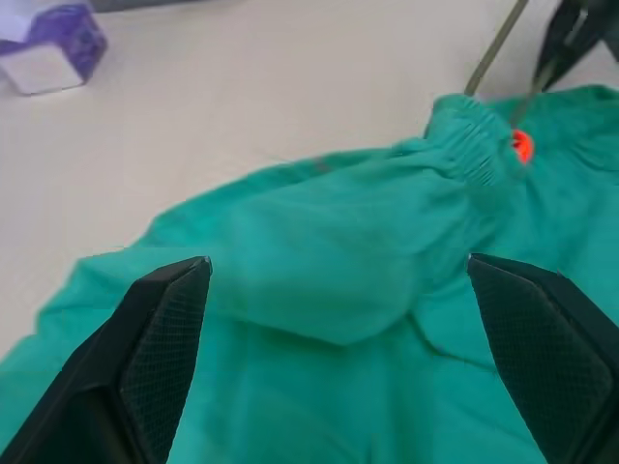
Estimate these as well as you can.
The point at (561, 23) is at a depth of 25.4 centimetres.
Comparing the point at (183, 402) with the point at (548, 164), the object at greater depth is the point at (548, 164).
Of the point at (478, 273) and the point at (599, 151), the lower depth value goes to the point at (478, 273).
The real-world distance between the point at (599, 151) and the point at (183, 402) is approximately 30.0 centimetres.
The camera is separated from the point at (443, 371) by 17.9 centimetres.
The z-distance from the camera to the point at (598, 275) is 19.6 centimetres.
